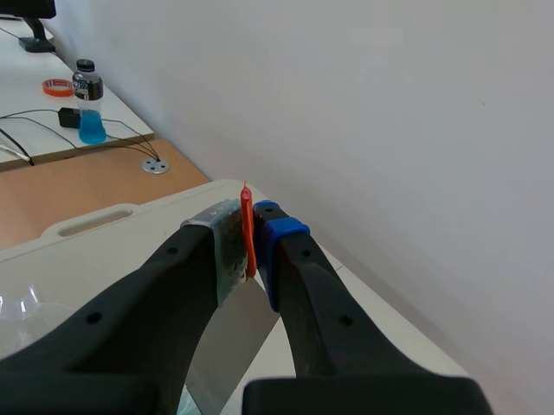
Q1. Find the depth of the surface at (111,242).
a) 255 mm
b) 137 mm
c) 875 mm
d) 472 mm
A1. d) 472 mm

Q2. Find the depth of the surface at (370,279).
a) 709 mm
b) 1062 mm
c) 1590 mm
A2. a) 709 mm

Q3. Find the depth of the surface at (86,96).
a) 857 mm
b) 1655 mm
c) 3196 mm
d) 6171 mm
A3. a) 857 mm

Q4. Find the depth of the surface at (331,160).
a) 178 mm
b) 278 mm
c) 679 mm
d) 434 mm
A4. c) 679 mm

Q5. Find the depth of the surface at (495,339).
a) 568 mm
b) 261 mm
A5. a) 568 mm

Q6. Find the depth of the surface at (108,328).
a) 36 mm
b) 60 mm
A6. b) 60 mm

